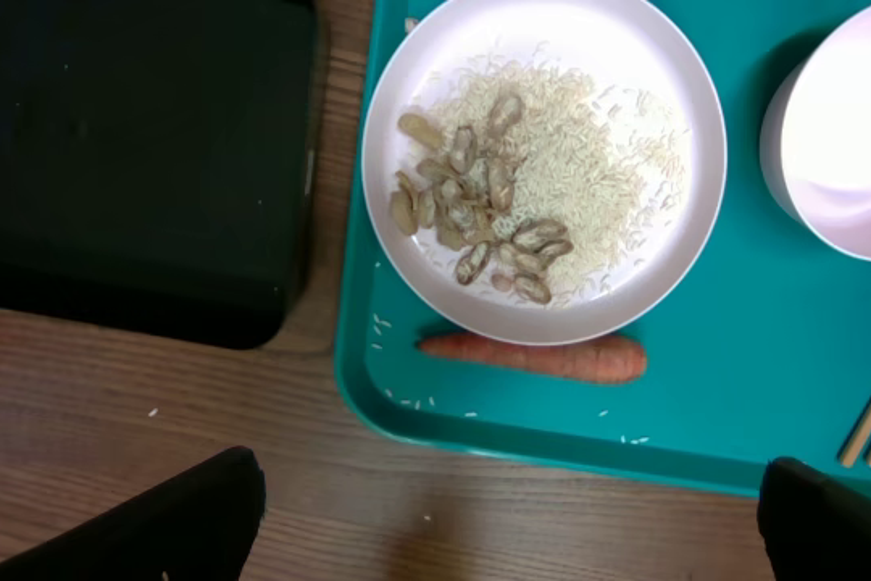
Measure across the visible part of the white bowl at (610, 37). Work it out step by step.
Physical size ~ 18.6 cm
Edge pixels: (363, 172), (725, 172)
Size in pixels = 725 - 363 = 362 px
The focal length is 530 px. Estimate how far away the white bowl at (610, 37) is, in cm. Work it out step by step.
Depth = focal length * physical size / size in pixels = 530 * 18.6 / 362 = 27.2 cm
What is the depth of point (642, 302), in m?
0.289
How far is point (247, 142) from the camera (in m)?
0.280
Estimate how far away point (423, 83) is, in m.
0.269
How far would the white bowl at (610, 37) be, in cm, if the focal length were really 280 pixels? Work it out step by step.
Depth = focal length * physical size / size in pixels = 280 * 18.6 / 362 = 14.4 cm
